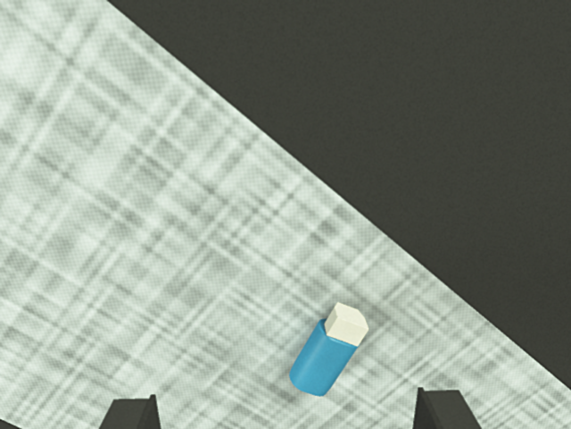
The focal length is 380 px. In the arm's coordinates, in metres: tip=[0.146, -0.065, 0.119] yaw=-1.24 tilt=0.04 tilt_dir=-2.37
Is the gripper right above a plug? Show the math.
Plug: at (328, 350)
Spot straight below the gripper: (281, 301)
Offset right in the image ≈ 0.022 m
Offset up in the image ≈ -0.018 m
Image right, in the arm's axes = (cos(yaw), sin(yaw)) = (cos(-1.24), sin(-1.24)) = (0.325, -0.946)
Image up, in the arm's axes = (-sin(yaw), cos(yaw)) = (0.946, 0.325)
Move = offset right * image right + offset up * image up = 0.022 * (0.325, -0.946) + (-0.018) * (0.946, 0.325) = (-0.010, -0.027) m
Target = tip + move = (0.146, -0.065) + (-0.010, -0.027) = (0.136, -0.092) m
Length of the move = sqrt((-0.010)^2 + (-0.027)^2) = 0.029 m
Lined up (within 0.02 m)? 0.029 >= 0.02, so no
